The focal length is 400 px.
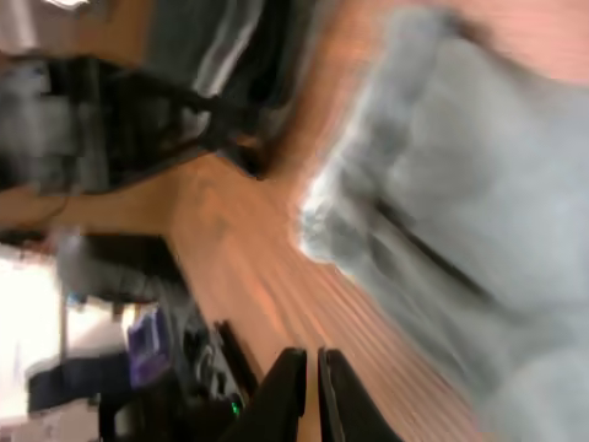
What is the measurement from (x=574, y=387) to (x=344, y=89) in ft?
0.822

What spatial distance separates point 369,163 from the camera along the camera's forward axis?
262 mm

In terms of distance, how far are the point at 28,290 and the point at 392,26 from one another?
2.151 metres

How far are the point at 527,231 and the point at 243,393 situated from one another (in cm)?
35.0

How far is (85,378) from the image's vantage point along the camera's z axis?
5.385ft

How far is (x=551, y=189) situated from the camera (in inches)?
6.95

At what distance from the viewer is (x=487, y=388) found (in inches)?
7.95

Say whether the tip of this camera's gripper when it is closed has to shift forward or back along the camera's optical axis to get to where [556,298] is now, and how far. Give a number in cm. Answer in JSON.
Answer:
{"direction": "forward", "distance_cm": 7.8}

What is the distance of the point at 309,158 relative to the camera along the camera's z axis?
14.37 inches

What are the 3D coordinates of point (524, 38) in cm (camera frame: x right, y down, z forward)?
(11.4, -9.0, 19.0)

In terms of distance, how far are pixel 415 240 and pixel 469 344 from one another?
0.210ft

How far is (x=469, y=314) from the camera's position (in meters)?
0.212

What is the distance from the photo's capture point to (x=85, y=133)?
190 mm

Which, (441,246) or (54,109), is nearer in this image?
(54,109)

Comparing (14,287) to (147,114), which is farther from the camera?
(14,287)

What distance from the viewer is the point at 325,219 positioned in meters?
0.277

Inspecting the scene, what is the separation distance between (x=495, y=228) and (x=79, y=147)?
0.209 metres

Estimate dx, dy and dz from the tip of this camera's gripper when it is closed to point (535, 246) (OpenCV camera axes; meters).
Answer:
(0.110, -0.023, 0.087)

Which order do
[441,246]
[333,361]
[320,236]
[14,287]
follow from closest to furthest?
[333,361]
[441,246]
[320,236]
[14,287]

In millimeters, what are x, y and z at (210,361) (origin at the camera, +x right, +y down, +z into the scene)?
(-107, 180, 513)

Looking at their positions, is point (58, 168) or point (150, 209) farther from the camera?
point (150, 209)

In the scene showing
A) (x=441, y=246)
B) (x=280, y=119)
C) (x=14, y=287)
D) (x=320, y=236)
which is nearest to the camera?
(x=441, y=246)

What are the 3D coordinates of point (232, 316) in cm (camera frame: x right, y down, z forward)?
(-8.1, 12.5, 52.8)

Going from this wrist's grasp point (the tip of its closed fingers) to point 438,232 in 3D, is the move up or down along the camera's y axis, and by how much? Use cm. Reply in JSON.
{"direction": "up", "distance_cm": 2.8}

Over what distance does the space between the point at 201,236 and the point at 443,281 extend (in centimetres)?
49.7

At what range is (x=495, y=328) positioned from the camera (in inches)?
7.84

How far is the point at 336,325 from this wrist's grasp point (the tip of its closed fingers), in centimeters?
23.4
